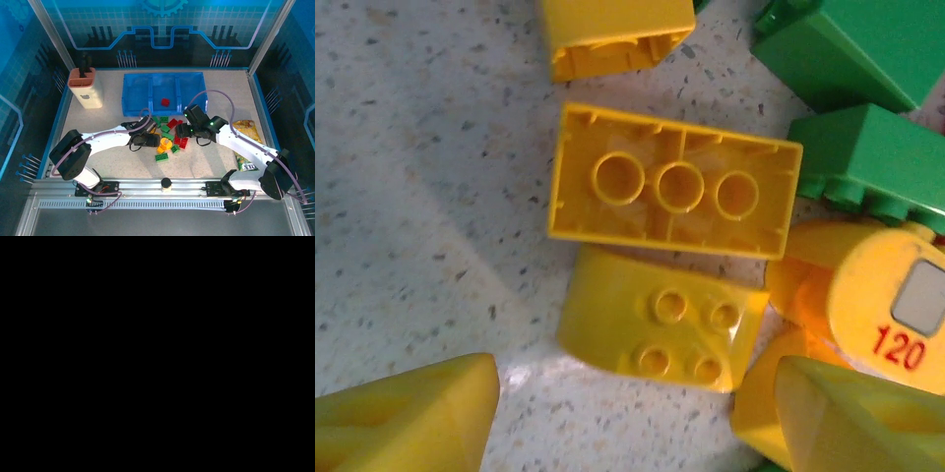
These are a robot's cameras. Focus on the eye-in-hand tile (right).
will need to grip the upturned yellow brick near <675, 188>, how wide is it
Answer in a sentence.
The physical width of the upturned yellow brick near <675, 188> comes out to 3.2 centimeters.
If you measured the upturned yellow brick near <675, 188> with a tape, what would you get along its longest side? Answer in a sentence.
The true length of the upturned yellow brick near <675, 188>, not its pixel size, is 6.3 centimeters.
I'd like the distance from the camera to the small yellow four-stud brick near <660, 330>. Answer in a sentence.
The camera sees the small yellow four-stud brick near <660, 330> at a depth of 10.4 centimeters.
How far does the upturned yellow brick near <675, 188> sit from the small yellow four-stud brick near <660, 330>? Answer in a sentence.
In the real scene, the small yellow four-stud brick near <660, 330> and the upturned yellow brick near <675, 188> are separated by 3.8 centimeters, point to point.
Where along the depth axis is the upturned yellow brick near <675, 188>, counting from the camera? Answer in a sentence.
In this image, the depth of the upturned yellow brick near <675, 188> is roughly 10.1 centimeters.
